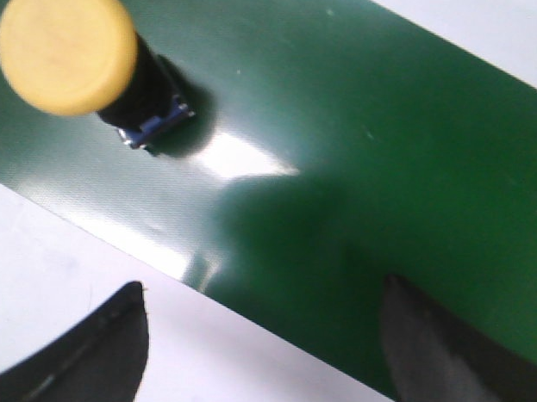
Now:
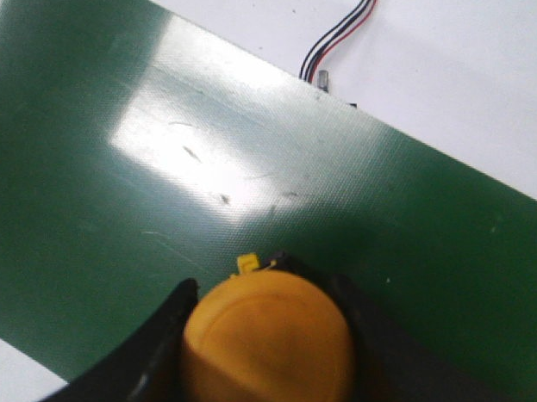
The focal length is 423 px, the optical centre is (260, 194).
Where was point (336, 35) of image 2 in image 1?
out of view
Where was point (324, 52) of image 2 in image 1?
out of view
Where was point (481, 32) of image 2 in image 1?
out of view
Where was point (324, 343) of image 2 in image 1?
moved
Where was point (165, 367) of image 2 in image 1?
on the gripper
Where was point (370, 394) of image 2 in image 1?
on the gripper
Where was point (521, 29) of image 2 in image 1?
out of view
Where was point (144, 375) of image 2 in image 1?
on the gripper
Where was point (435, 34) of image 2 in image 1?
out of view
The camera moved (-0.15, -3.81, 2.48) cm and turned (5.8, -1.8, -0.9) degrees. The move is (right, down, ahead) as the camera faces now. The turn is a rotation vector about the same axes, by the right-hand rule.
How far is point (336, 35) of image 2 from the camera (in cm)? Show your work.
In image 1: out of view, so can't triangulate
Depth by eye ≈ 23.9 cm
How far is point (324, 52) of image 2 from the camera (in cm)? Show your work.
In image 1: out of view, so can't triangulate
Depth by eye ≈ 23.7 cm
